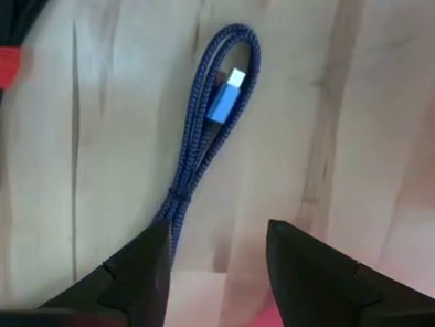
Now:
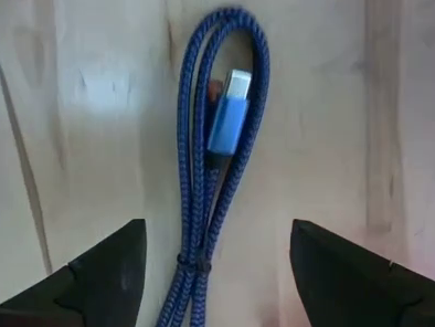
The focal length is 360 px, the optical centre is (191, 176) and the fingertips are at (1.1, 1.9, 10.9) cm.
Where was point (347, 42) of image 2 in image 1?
[312, 64]
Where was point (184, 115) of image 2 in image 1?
[196, 91]
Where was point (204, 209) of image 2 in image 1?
[195, 158]
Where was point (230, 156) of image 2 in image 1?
[220, 125]
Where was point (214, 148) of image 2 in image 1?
[211, 117]
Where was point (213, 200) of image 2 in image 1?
[202, 153]
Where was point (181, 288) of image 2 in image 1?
[168, 211]
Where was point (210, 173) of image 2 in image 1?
[204, 134]
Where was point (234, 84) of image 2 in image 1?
[233, 77]
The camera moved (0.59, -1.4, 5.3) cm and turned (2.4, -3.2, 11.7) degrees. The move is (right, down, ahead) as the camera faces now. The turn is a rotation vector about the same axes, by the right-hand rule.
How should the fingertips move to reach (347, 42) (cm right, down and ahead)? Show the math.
In image 1: (312, 64)
Lens distortion: small
Without the rotation = (312, 64) rotated by (-2.4, 3.2, -11.7) degrees = (309, 54)
Parallax in x = 309 - 347 = -38 px
Pixels from centre = 309 - 191 = 118 px
Depth = (focal length · move right - pixels from centre · move ahead) / parallax = (360 · 0.59 - 118 · 5.3) / (-38) = (212.4 - 625.4) / (-38) = -413 / (-38) = 10.9 cm
Right of the camera = (x - centre x) · depth / focal length = (347 - 191) · 10.9 / 360 = 4.7 cm
Down from the camera = (y - centre y) · depth / focal length = (42 - 176) · 10.9 / 360 = -4.1 cm
Offset = (right, down, depth) - fingertips = (4.7, -4.1, 10.9) - (1.1, 1.9, 10.9) = (3.6, -6.0, 0.0) cm
Between the fingers? no
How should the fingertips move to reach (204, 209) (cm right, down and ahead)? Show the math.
In image 1: (195, 158)
Lens distortion: small
Without the rotation = (195, 158) rotated by (-2.4, 3.2, -11.7) degrees = (213, 170)
Parallax in y = 170 - 209 = -39 px
Pixels from centre = 170 - 176 = -6 px
Depth = (focal length · move down - pixels from centre · move ahead) / parallax = (360 · (-1.4) - (-6) · 5.3) / (-39) = (-504 - (-31.8)) / (-39) = -472.2 / (-39) = 12.1 cm
Right of the camera = (x - centre x) · depth / focal length = (204 - 191) · 12.1 / 360 = 0.4 cm
Down from the camera = (y - centre y) · depth / focal length = (209 - 176) · 12.1 / 360 = 1.1 cm
Offset = (right, down, depth) - fingertips = (0.4, 1.1, 12.1) - (1.1, 1.9, 10.9) = (-0.7, -0.8, 1.2) cm
Between the fingers? maybe
